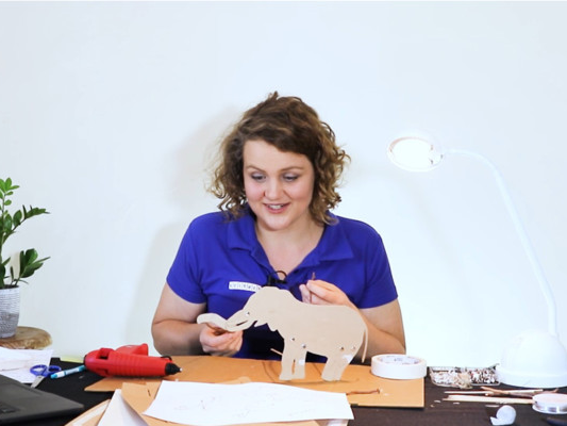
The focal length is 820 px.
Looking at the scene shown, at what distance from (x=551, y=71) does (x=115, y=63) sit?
149 cm

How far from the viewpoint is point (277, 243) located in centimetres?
211

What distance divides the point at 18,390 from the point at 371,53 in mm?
1763

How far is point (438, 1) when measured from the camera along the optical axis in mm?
2733

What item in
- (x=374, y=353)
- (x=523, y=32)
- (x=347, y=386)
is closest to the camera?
(x=347, y=386)

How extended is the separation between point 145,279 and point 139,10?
955 mm

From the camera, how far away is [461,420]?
1378mm

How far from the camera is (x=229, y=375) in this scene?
1.66m

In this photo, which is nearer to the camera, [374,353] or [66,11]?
[374,353]

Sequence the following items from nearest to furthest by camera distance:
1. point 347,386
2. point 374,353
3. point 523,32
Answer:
point 347,386, point 374,353, point 523,32

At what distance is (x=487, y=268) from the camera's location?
2785 mm

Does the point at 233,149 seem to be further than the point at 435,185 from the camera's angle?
No

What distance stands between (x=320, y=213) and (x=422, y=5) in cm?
101

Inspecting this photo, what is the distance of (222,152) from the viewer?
2.16 meters

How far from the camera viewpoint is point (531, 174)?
2744mm

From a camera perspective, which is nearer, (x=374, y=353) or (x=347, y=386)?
(x=347, y=386)

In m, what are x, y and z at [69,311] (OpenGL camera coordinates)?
(-0.78, -0.36, -2.98)

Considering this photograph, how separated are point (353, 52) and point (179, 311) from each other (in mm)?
1163

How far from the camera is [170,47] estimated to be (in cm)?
286

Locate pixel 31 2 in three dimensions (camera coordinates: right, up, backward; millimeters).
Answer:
(-900, 750, -2898)

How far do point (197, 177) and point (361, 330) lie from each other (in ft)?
4.57

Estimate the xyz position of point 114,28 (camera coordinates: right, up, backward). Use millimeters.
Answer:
(-598, 652, -2873)

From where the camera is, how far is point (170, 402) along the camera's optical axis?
4.67 ft
